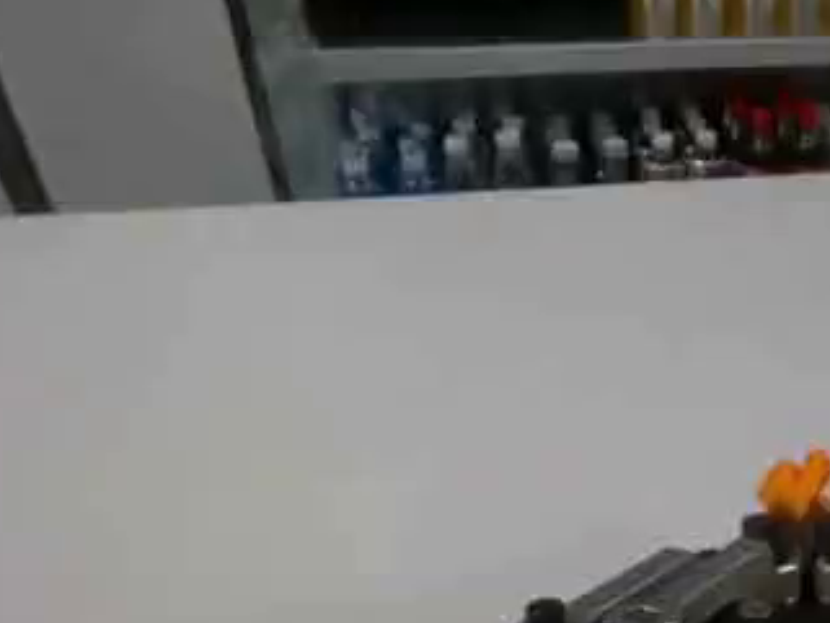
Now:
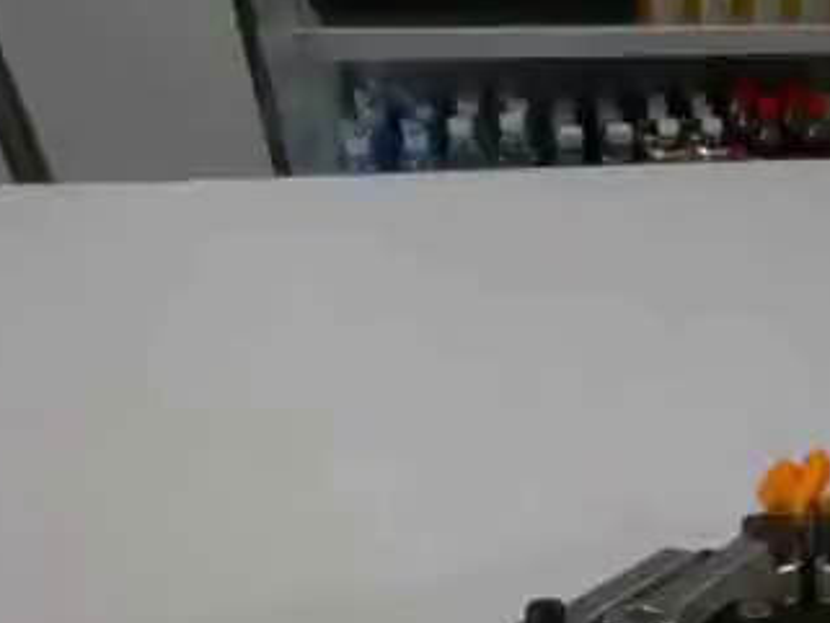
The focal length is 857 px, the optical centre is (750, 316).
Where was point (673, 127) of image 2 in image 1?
[668, 141]
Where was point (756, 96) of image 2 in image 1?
[748, 109]
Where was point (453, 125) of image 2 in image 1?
[450, 143]
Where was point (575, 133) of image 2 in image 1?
[571, 148]
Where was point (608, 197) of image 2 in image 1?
[604, 215]
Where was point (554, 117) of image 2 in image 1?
[550, 133]
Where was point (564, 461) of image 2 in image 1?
[567, 476]
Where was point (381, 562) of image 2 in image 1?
[391, 577]
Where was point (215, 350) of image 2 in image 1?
[225, 374]
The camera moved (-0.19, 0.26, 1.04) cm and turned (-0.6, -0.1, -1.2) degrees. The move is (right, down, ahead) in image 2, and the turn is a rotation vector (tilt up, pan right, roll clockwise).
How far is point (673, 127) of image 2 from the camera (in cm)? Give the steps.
In image 1: (668, 141)
Lens distortion: small
Without the rotation = (668, 141) rotated by (0.6, 0.1, 1.2) degrees = (673, 130)
Shift in y = 130 − 127 = 3 px, too small to triangulate
Depth by eye ≈ 128.0 cm
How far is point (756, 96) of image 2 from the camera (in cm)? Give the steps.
In image 1: (748, 109)
Lens distortion: small
Without the rotation = (748, 109) rotated by (0.6, 0.1, 1.2) degrees = (754, 99)
Shift in y = 99 − 96 = 3 px, too small to triangulate
Depth by eye ≈ 132.1 cm
